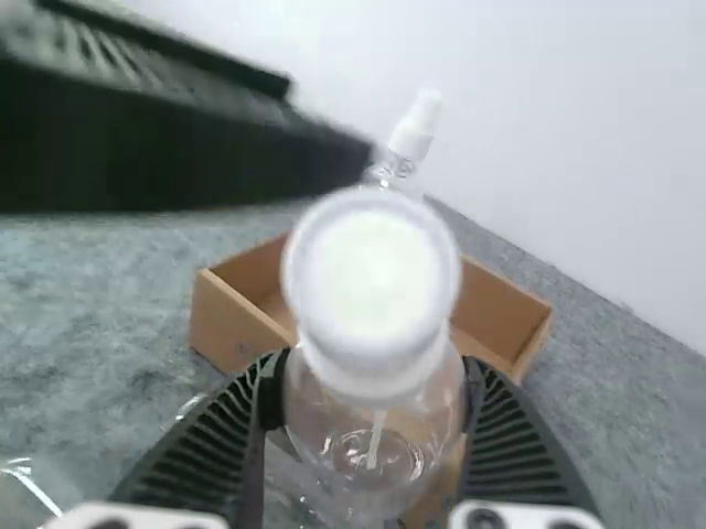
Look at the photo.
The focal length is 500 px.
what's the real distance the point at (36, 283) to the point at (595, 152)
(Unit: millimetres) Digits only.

422

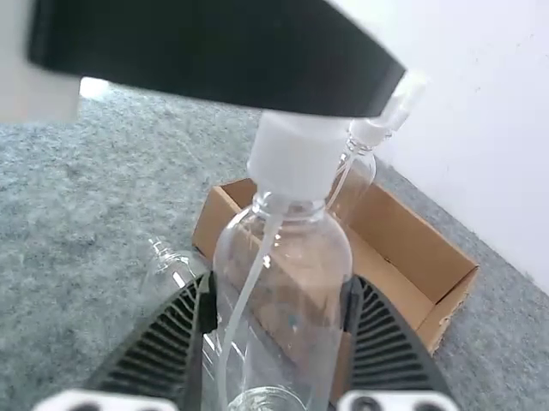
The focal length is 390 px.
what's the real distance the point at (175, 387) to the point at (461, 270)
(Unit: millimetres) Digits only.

282

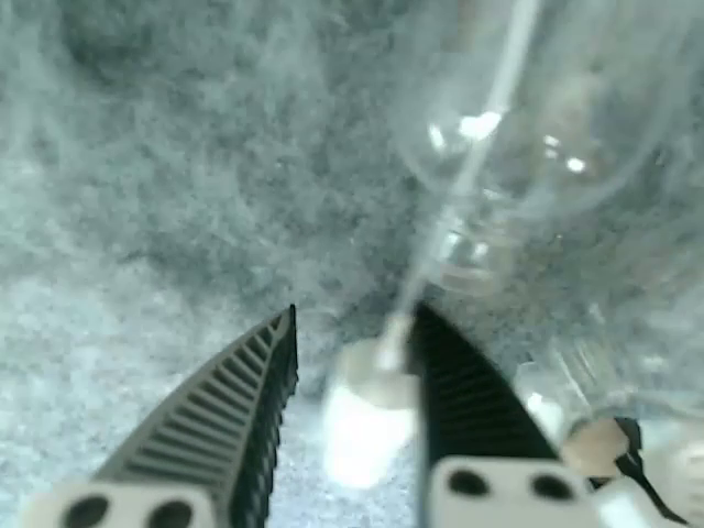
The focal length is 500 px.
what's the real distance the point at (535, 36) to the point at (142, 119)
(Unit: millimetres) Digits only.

84

